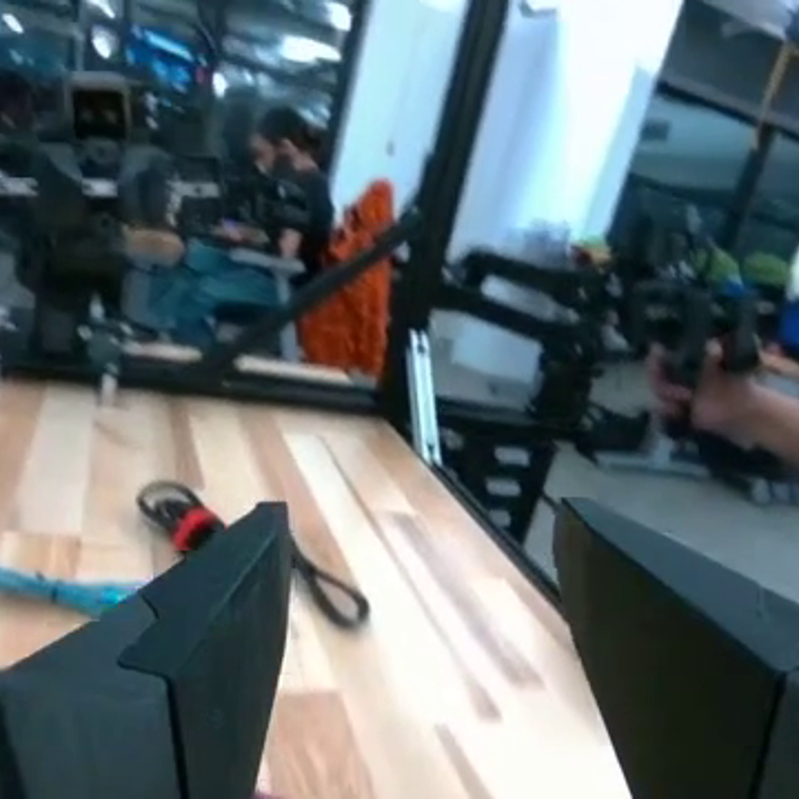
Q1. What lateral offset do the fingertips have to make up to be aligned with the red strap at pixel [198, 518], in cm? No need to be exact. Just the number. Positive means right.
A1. -11

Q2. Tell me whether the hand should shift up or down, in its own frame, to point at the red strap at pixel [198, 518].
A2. down

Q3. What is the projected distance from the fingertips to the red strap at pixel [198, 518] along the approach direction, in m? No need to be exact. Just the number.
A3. 0.31

